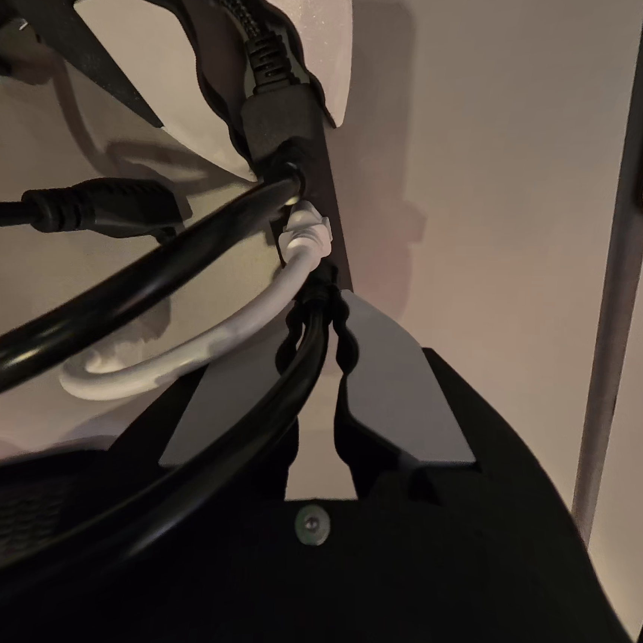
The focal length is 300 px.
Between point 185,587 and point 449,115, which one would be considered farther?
point 449,115

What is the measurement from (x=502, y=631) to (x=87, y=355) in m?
0.244

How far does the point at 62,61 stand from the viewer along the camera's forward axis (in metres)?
0.147

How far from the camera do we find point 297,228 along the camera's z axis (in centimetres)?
12.9

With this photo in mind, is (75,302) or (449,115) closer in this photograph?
(75,302)

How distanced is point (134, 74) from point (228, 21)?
0.074 metres

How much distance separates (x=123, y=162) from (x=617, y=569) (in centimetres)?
63.4

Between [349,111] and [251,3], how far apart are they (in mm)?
62

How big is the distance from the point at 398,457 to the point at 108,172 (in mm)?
208

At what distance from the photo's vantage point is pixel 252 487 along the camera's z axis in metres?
0.062

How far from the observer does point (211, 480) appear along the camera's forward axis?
0.062 meters

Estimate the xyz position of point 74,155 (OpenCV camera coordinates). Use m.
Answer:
(-0.138, -0.093, 0.165)

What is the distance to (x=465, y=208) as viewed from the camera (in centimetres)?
18.7

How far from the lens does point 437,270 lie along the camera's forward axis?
20.4 cm

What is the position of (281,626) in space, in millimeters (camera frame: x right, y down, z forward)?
(-5, 40, 41)

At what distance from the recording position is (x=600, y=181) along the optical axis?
0.184 m

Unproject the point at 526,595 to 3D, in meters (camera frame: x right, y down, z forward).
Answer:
(0.029, 0.039, 0.044)

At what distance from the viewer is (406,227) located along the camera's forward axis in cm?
19.1

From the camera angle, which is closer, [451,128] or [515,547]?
[515,547]

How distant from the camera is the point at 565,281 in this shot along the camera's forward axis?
0.694 feet

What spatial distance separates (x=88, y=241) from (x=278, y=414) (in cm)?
19.0
